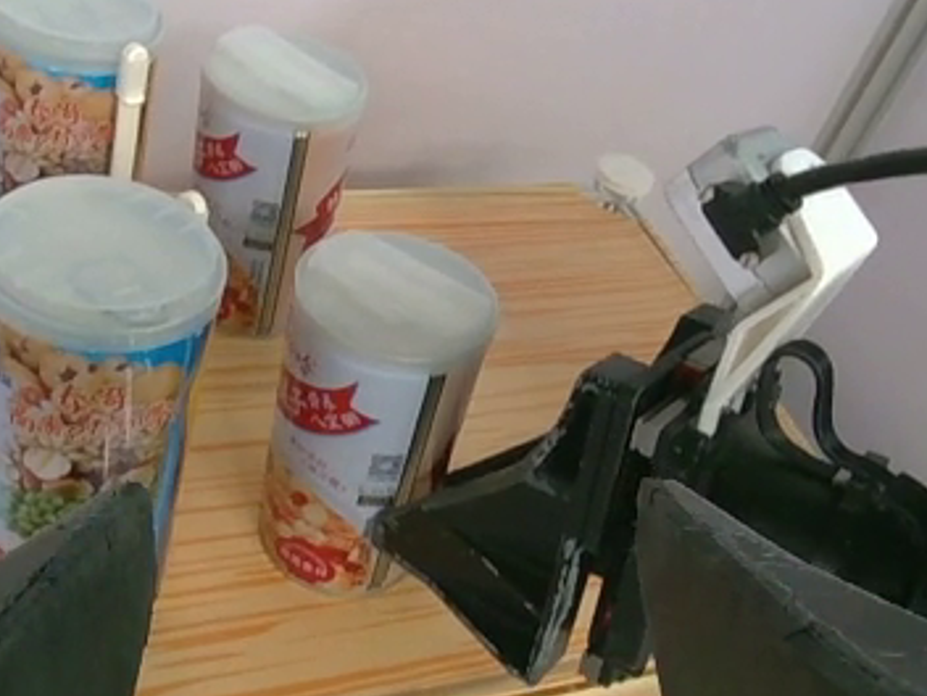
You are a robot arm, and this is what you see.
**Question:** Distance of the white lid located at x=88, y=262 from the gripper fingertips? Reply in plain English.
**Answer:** Distance from the fingertips to the white lid located at x=88, y=262: 14.8 centimetres.

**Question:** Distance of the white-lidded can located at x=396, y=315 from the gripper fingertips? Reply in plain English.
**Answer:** Distance from the fingertips to the white-lidded can located at x=396, y=315: 17.3 centimetres.

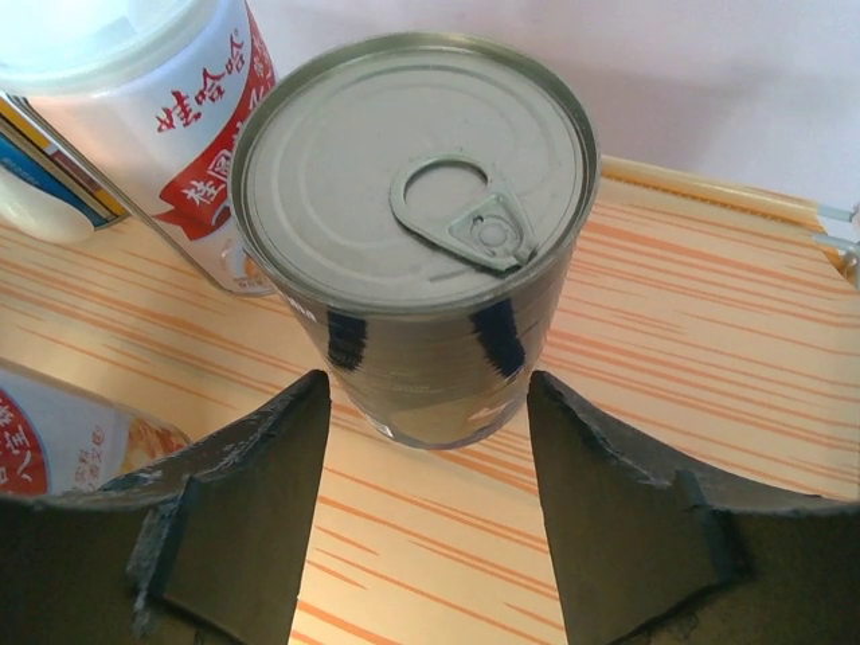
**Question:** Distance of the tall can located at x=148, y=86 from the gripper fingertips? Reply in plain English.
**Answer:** Distance from the fingertips to the tall can located at x=148, y=86: 10.0 centimetres.

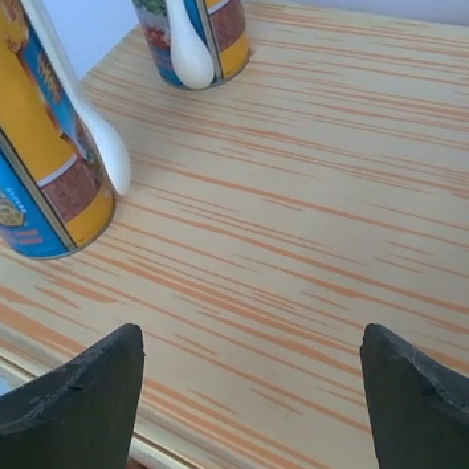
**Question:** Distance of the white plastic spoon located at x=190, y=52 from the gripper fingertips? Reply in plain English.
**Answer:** Distance from the fingertips to the white plastic spoon located at x=190, y=52: 21.4 centimetres.

